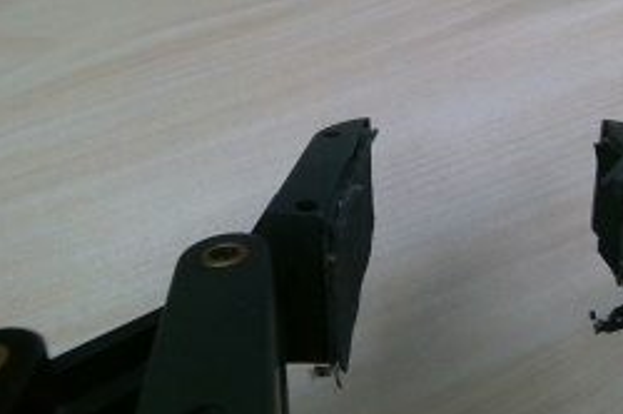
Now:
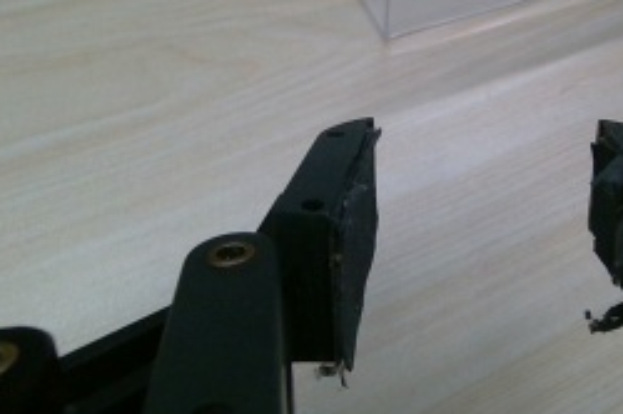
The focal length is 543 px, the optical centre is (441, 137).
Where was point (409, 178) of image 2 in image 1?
[562, 79]
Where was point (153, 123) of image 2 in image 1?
[289, 16]
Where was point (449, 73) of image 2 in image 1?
out of view
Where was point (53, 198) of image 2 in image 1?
[196, 86]
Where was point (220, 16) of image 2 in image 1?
out of view
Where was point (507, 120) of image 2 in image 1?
out of view
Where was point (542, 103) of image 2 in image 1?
out of view
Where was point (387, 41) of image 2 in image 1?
out of view
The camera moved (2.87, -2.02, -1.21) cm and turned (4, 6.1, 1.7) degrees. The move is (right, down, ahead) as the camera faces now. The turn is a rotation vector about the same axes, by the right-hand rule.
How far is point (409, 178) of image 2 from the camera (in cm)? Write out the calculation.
Same point in image 1: (562, 79)
Lens distortion: small
Without the rotation = (562, 79) rotated by (-4, -6.1, -1.7) degrees = (501, 115)
Shift in x = 501 − 409 = 92 px
Pixels from centre = 501 − 441 = 60 px
Depth = (focal length × move right − pixels from centre × move ahead) ÷ shift = (543 × 2.87 − 60 × (-1.21)) ÷ 92 = (1558.41 − (-72.6)) ÷ 92 = 1631.01 ÷ 92 = 17.7 cm
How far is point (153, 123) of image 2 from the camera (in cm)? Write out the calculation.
Same point in image 1: (289, 16)
Lens distortion: small
Without the rotation = (289, 16) rotated by (-4, -6.1, -1.7) degrees = (224, 57)
Shift in x = 224 − 153 = 71 px
Pixels from centre = 224 − 441 = -217 px
Depth = (focal length × move right − pixels from centre × move ahead) ÷ shift = (543 × 2.87 − (-217) × (-1.21)) ÷ 71 = (1558.41 − 262.57) ÷ 71 = 1295.84 ÷ 71 = 18.3 cm
